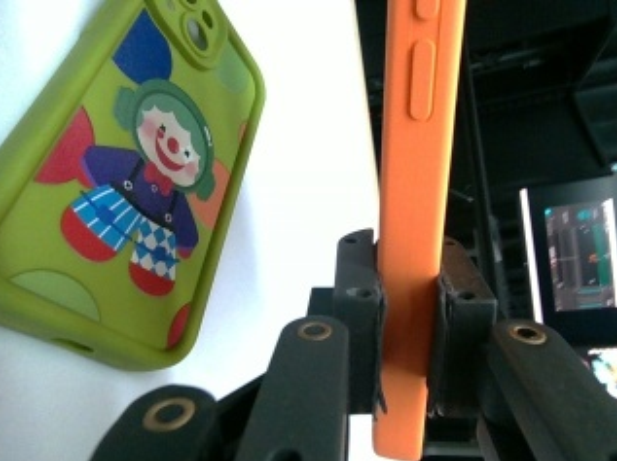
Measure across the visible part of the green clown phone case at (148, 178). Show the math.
Actual size: about 8.0 cm
Edge pixels: (8, 138), (233, 203)
Size in pixels = sqrt((233 - 8)^2 + (203 - 138)^2) = 234 px
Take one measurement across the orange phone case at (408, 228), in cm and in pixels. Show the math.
Actual size: about 1.2 cm
Edge pixels: (380, 228), (442, 230)
Size in pixels = sqrt((442 - 380)^2 + (230 - 228)^2) = 62 px
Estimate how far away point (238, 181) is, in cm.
18.2
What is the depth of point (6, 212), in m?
0.097
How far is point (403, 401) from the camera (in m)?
0.091
